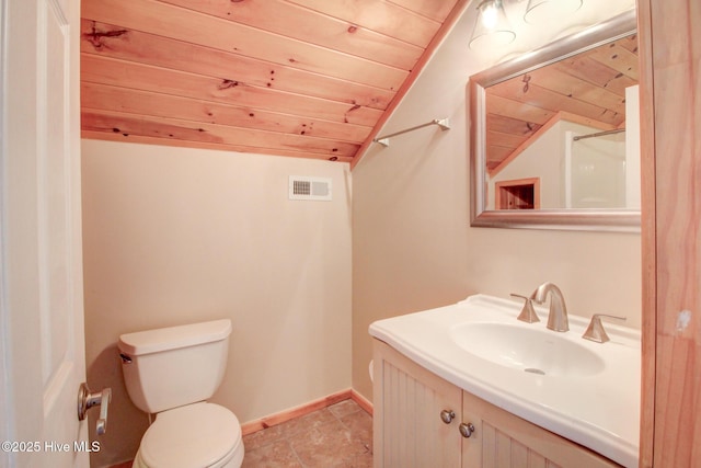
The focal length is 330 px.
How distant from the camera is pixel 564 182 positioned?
117 centimetres

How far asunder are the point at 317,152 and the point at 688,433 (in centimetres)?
199

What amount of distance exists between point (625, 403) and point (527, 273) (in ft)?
2.13

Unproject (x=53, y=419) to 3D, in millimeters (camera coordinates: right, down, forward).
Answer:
(-450, 280, 499)

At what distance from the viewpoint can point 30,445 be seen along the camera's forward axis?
39 centimetres

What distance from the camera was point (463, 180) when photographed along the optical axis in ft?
4.98

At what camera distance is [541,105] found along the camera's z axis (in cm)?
125

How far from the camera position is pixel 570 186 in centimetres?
115

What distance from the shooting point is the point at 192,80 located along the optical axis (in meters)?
1.49

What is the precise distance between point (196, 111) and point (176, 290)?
0.94 m

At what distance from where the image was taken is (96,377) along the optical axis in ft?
5.33

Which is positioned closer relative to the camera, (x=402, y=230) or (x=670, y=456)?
(x=670, y=456)

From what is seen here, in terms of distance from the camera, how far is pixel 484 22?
49.7 inches

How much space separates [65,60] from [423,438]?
124 centimetres

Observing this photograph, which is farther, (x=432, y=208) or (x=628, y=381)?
(x=432, y=208)

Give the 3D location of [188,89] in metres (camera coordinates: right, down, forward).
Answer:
(-0.74, -0.67, 1.52)

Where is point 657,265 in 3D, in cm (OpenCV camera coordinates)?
(39, 4, 42)

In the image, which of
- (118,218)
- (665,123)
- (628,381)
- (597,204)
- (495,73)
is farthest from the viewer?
(118,218)

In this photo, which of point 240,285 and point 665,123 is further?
point 240,285

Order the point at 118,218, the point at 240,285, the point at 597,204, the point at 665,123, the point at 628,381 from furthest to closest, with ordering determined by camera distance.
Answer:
the point at 240,285
the point at 118,218
the point at 597,204
the point at 628,381
the point at 665,123

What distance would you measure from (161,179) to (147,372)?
94 cm

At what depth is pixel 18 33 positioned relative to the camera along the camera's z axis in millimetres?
376

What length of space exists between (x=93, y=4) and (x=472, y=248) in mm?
1731
